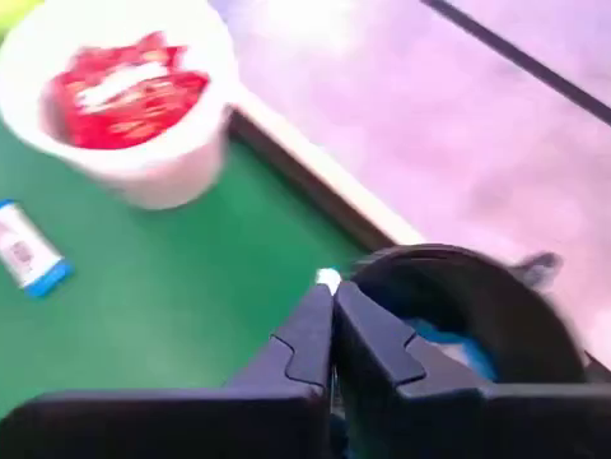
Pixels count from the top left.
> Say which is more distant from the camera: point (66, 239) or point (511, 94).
Point (511, 94)
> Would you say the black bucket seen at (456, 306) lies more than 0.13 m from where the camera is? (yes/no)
Yes
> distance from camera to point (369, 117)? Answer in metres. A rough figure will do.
About 1.44 m
